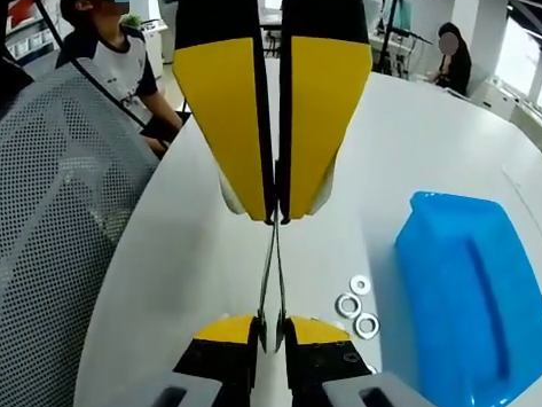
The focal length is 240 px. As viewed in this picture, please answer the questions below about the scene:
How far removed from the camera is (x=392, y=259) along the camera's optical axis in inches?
7.07

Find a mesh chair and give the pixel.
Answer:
(31, 239)

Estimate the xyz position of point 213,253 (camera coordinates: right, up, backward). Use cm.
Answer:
(-4.4, -3.8, -17.9)

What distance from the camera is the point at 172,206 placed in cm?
21.0

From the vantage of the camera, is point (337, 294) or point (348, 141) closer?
point (337, 294)

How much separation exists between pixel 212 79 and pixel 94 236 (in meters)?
0.21

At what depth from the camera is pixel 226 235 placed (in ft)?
0.63

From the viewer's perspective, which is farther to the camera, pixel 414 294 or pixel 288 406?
pixel 414 294

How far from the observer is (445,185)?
0.25 meters

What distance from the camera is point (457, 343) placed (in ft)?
0.28

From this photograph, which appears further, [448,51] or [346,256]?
[448,51]

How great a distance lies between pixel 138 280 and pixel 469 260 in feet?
0.96

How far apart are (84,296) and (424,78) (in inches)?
99.67

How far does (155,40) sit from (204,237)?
3.50 meters

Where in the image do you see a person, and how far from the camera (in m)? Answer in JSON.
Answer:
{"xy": [119, 53], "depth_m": 0.463}

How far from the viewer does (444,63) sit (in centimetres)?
144.5

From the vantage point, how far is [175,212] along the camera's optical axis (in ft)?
0.67

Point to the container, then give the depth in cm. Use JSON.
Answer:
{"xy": [473, 300], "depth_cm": 14.3}

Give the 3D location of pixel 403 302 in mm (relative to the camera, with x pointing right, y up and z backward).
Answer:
(100, -74, -153)

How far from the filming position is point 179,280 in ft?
0.53
